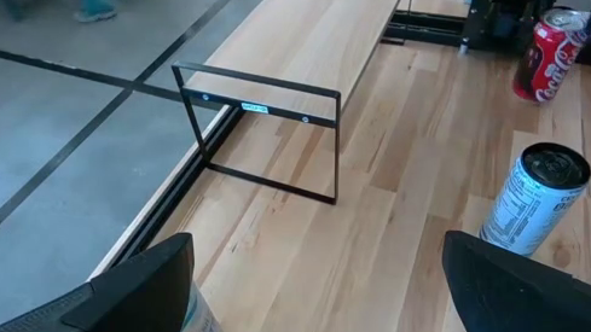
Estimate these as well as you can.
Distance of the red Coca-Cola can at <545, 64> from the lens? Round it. Approximately 22 inches.
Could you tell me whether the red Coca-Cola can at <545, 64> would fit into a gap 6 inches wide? Yes.
